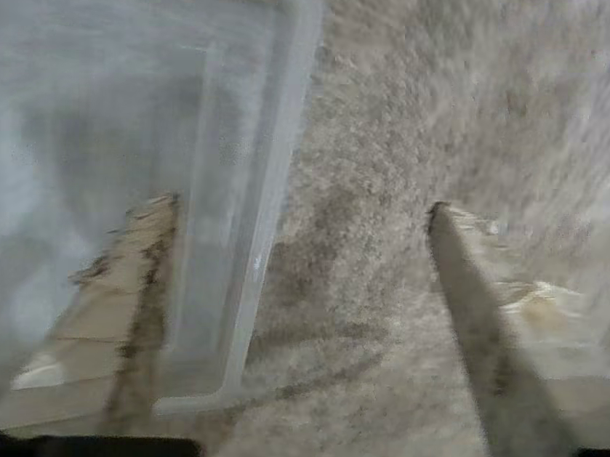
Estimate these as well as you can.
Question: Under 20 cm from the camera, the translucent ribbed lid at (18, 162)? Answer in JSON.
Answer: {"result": true}

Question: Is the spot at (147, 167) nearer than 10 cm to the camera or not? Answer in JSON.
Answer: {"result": false}

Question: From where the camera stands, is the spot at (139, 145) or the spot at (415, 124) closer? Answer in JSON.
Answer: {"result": "spot at (139, 145)"}

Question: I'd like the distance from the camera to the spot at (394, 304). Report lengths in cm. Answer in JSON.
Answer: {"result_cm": 23.7}

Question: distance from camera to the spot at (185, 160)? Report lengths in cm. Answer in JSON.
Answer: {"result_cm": 16.2}

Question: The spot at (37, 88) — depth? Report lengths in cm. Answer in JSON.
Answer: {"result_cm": 13.5}

